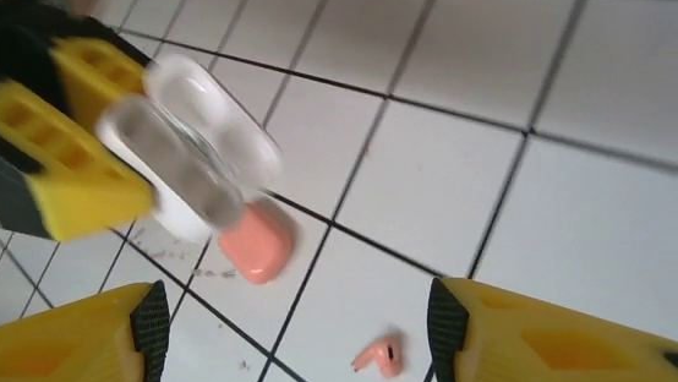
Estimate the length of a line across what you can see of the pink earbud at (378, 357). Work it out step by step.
Actual span ≈ 2.9 cm
Endpoints: (355, 357), (402, 357)
Span in pixels = 402 − 355 = 47 px
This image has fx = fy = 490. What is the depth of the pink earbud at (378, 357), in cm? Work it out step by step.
Depth = focal length × actual span ÷ span in pixels = 490 × 2.9 ÷ 47 = 30.2 cm
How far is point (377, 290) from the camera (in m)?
0.306
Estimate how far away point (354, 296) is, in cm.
31.2
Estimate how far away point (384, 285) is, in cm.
30.4
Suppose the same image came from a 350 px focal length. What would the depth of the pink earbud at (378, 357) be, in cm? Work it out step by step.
Depth = focal length × actual span ÷ span in pixels = 350 × 2.9 ÷ 47 = 21.6 cm
